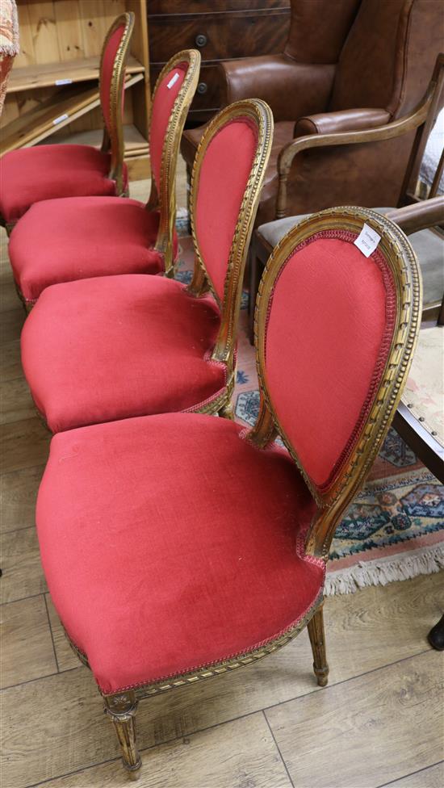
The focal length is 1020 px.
Compute the real length of the red upholstered chair back at (336, 341). Use a full sentence.
In real life, the red upholstered chair back at (336, 341) is about 0.40 m long.

With the gripper opened to 0.31 m, will the red seat cushion at (173, 544) fit between the fingers?
no

Work out how far the red seat cushion at (173, 544) is from the red upholstered chair back at (336, 341). Use a full sentence.
The 3D distance between the red seat cushion at (173, 544) and the red upholstered chair back at (336, 341) comes to 0.38 m.

